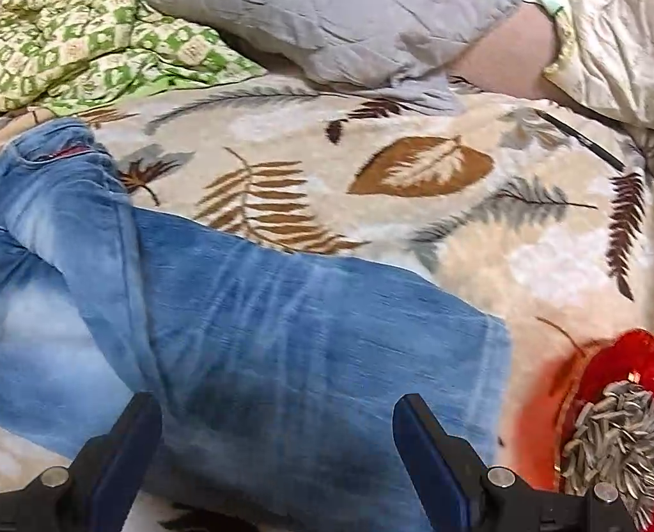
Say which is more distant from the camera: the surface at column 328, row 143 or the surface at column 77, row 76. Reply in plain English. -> In terms of distance to the camera, between the surface at column 328, row 143 and the surface at column 77, row 76 the larger belongs to the surface at column 77, row 76.
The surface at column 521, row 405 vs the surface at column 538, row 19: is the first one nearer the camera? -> Yes
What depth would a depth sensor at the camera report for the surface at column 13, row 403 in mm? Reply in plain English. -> The distance from the camera to the surface at column 13, row 403 is 196 mm.
